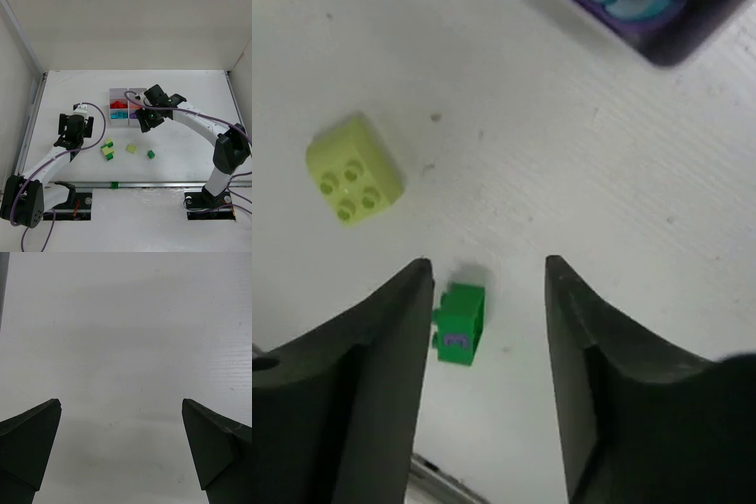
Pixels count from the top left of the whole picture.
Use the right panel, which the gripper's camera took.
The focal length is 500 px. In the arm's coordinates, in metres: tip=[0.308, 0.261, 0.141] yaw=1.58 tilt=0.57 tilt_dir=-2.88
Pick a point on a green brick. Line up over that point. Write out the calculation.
Green brick: pixel (459, 325)
Spot straight below the gripper: (531, 170)
Error right in the picture ≈ -0.035 m
Error up in the picture ≈ -0.079 m
Picture right, in the arm's axes = (cos(yaw), sin(yaw)) = (cos(1.58), sin(1.58)) = (-0.009, 1.000)
Picture up, in the arm's axes = (-sin(yaw), cos(yaw)) = (-1.000, -0.009)
Move = error right · picture right + error up · picture up = -0.035 · (-0.009, 1.000) + (-0.079) · (-1.000, -0.009) = (0.079, -0.034) m
Goal = tip + move = (0.308, 0.261) + (0.079, -0.034) = (0.387, 0.227) m
Distance to move = √(0.079² + (-0.034)²) = 0.086 m
Lined up already (within 0.02 m)? 0.086 ≥ 0.02, so no
